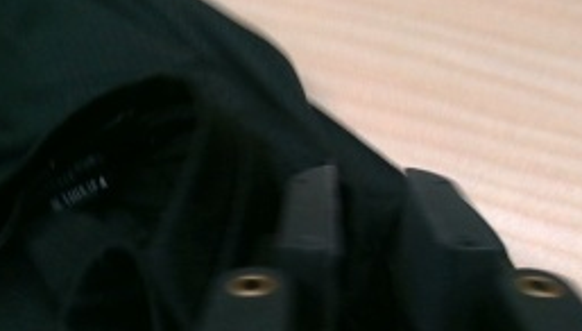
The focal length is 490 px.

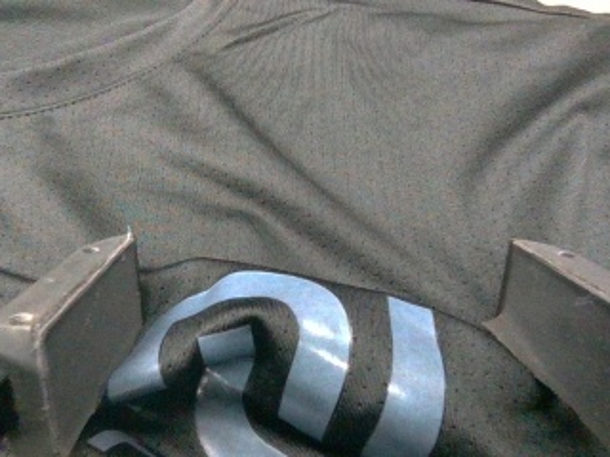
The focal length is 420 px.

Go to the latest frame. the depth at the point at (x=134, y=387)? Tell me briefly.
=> It's about 0.081 m away.
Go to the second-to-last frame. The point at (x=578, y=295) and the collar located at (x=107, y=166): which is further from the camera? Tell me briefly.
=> The collar located at (x=107, y=166) is farther.
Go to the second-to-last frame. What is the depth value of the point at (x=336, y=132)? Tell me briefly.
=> The camera is 0.157 m from the point at (x=336, y=132).
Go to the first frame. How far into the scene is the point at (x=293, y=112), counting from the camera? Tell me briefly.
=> That's 0.161 m.
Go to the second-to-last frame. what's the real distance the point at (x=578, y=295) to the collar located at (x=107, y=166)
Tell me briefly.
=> 0.133 m
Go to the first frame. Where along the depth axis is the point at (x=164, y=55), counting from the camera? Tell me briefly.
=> Estimated at 0.180 m.
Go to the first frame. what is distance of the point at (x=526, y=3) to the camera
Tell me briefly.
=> Roughly 0.196 m from the viewpoint.
